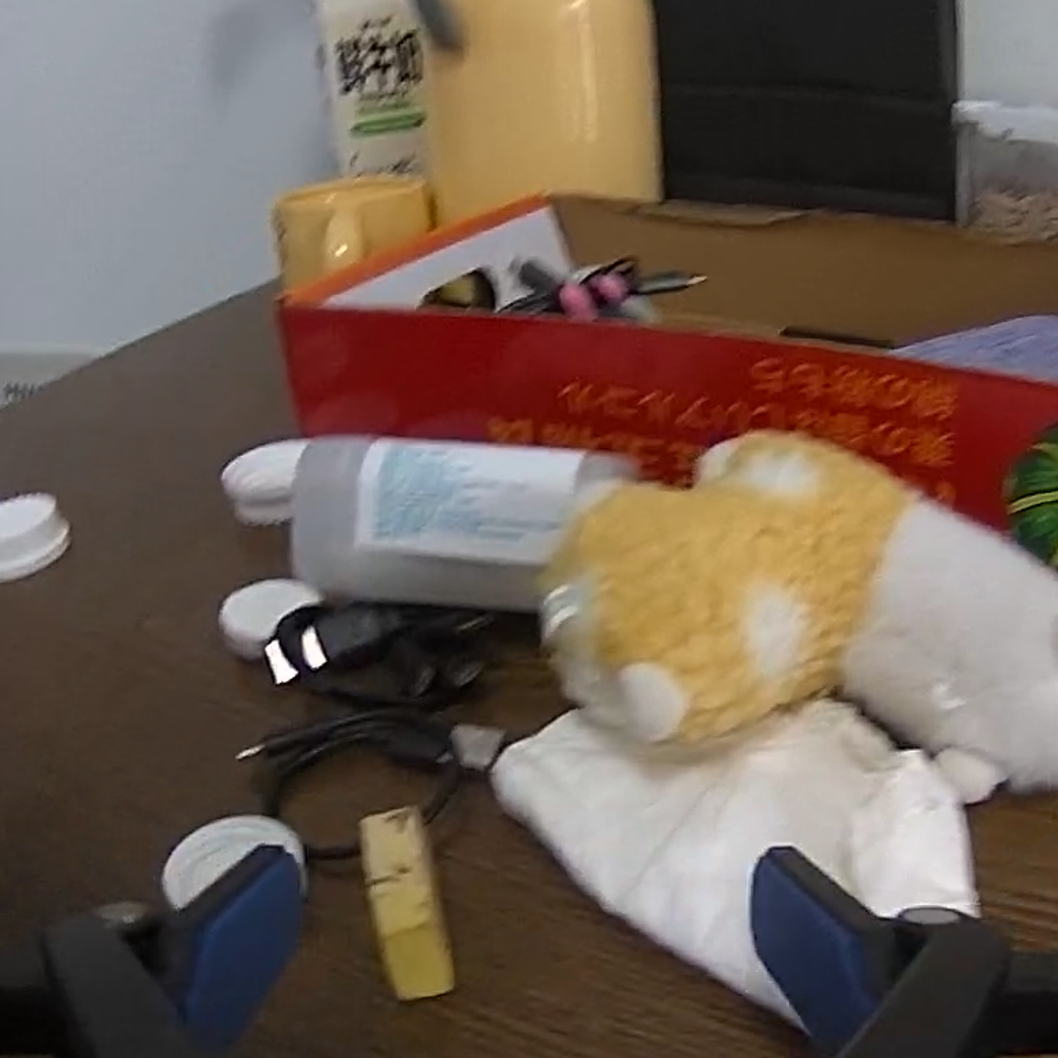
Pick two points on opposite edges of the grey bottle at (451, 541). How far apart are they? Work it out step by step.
Real span ≈ 4.2 cm
Edges: (448, 607), (458, 442)
Span in the image = √((458 - 448)² + (607 - 442)²) = 165 px
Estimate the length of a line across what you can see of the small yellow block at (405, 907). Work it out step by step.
Real span ≈ 3.7 cm
Edges: (387, 813), (424, 999)
Span in the image = √((424 - 387)² + (999 - 813)²) = 190 px
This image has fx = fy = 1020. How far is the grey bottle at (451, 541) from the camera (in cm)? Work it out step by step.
Distance = focal length × real span / span in the image = 1020 × 4.2 / 165 = 26.0 cm
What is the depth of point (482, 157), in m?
0.53
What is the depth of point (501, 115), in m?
0.51
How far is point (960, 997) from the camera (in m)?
0.08
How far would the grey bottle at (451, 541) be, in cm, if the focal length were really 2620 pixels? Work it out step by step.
Distance = focal length × real span / span in the image = 2620 × 4.2 / 165 = 66.7 cm
